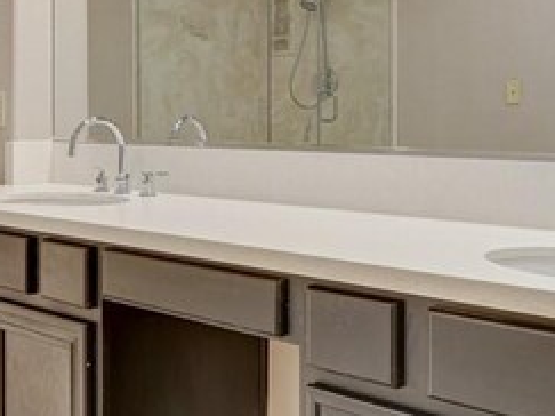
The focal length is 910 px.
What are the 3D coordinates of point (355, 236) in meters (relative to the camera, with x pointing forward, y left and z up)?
(1.79, -0.14, -0.05)

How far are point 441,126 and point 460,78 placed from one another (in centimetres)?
12

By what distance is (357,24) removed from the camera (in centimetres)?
225

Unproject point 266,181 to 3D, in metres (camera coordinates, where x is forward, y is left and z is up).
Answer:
(2.46, 0.03, 0.07)

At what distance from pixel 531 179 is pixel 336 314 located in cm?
63

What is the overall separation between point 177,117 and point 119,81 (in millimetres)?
289

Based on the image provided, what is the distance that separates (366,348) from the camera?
153 cm

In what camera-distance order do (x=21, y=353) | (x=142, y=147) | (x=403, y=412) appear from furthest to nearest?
(x=142, y=147) → (x=21, y=353) → (x=403, y=412)

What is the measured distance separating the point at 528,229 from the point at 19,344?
121 centimetres

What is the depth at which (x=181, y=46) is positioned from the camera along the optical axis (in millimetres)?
2721

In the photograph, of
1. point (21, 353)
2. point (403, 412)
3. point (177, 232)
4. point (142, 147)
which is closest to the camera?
point (403, 412)

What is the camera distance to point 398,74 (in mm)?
2187

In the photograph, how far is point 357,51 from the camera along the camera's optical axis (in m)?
2.26

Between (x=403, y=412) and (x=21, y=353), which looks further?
(x=21, y=353)

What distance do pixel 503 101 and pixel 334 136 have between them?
45 cm

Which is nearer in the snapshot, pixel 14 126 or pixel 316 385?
pixel 316 385

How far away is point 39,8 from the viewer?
2.86 m

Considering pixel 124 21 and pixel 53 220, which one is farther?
pixel 124 21

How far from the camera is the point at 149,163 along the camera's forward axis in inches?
109

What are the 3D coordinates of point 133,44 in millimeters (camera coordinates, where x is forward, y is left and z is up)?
(2844, 461, 522)

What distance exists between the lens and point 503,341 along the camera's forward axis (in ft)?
4.51

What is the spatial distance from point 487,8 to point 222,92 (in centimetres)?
84

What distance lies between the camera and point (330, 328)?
5.18 feet
